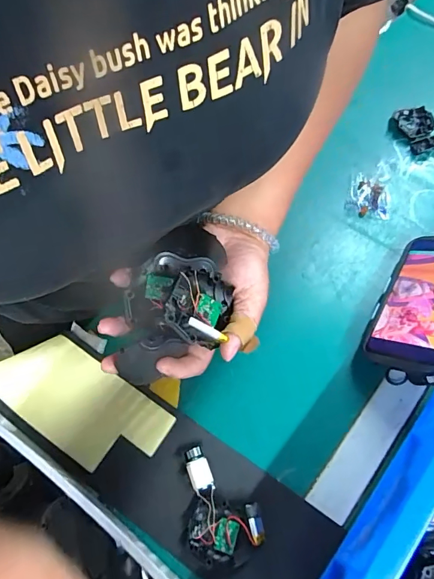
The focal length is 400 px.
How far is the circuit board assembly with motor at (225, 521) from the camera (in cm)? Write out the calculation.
Edges: (184, 460), (264, 541)
Real size ≈ 11.0 cm
Size in the image = √((264 − 184)² + (541 − 460)²) = 114 px
Depth = focal length × real size ÷ size in the image = 400 × 11.0 ÷ 114 = 38.6 cm
